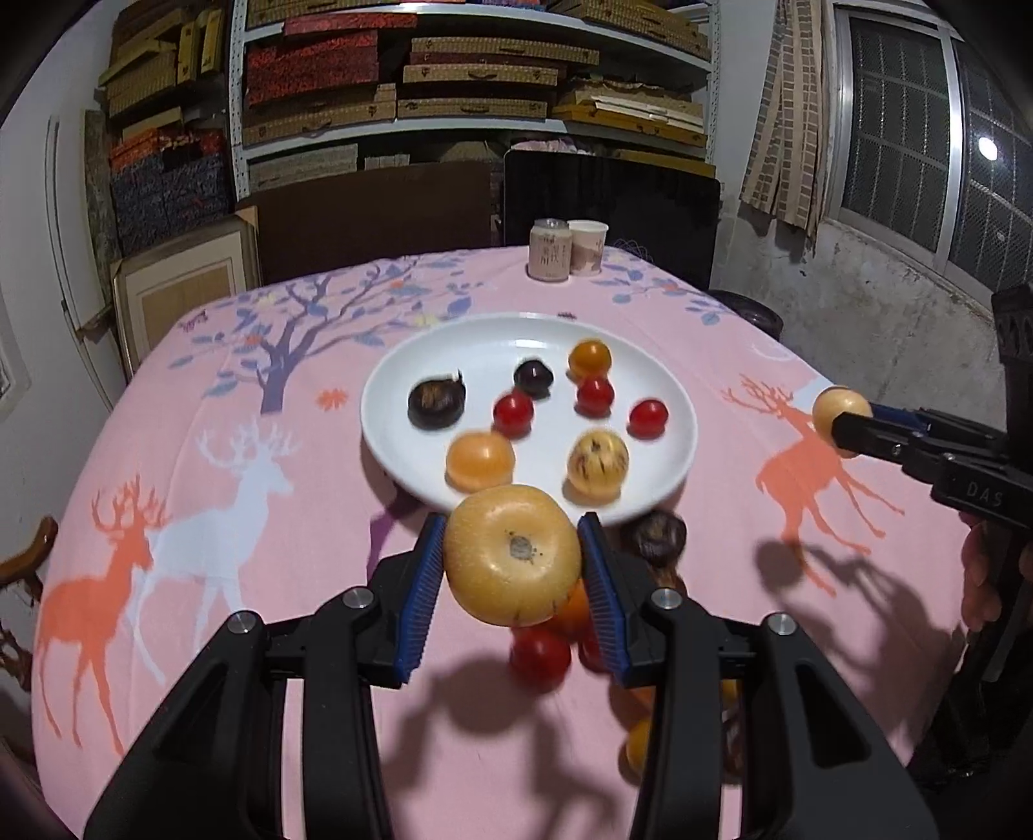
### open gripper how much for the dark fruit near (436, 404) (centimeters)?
4.4 centimeters or so.

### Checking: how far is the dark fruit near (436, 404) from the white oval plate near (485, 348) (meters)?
Straight line: 0.113 meters.

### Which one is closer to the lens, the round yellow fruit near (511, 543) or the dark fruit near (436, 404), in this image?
The round yellow fruit is in front.

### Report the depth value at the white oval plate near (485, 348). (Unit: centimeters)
It's about 38.2 centimeters away.

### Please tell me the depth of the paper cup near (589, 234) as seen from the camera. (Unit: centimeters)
Depth: 56.2 centimeters.

